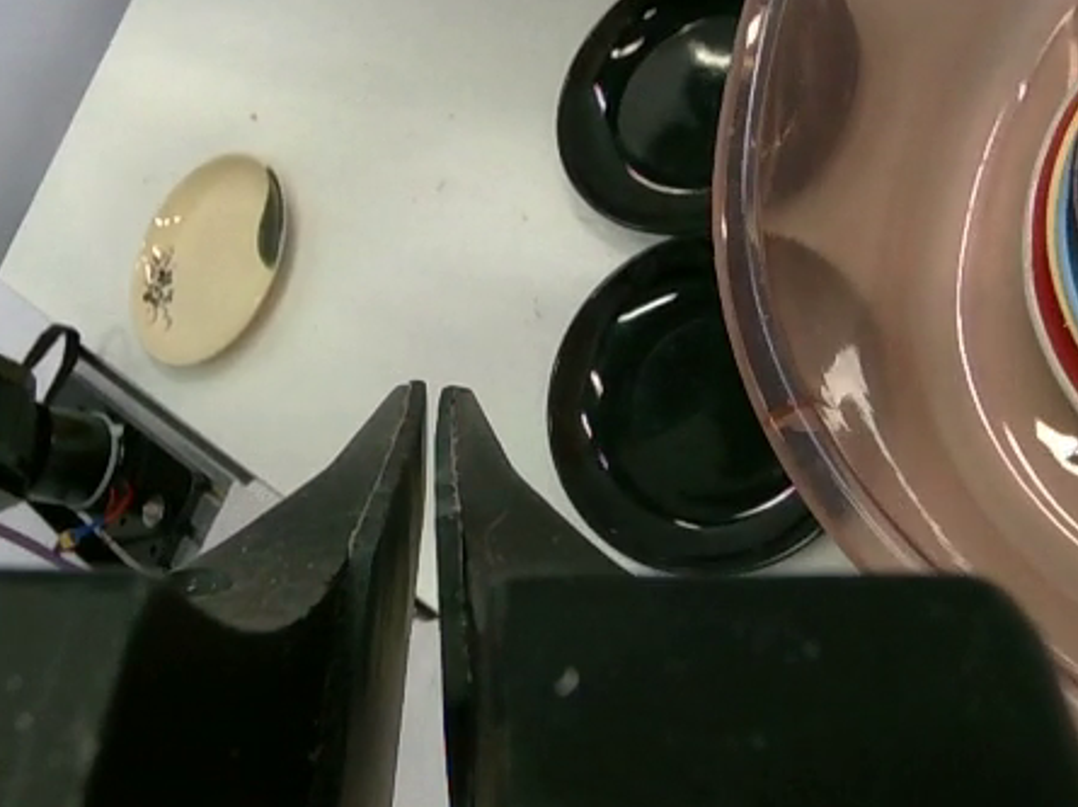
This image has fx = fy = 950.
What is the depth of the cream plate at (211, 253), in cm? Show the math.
Physical size ≈ 15.4 cm
Opposite edges: (174, 365), (243, 156)
Size in the image = √((243 - 174)² + (365 - 156)²) = 220 px
Depth = focal length × physical size / size in the image = 950 × 15.4 / 220 = 66.5 cm
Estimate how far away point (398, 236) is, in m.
0.564
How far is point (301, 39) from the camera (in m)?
0.681
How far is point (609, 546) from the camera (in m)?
0.083
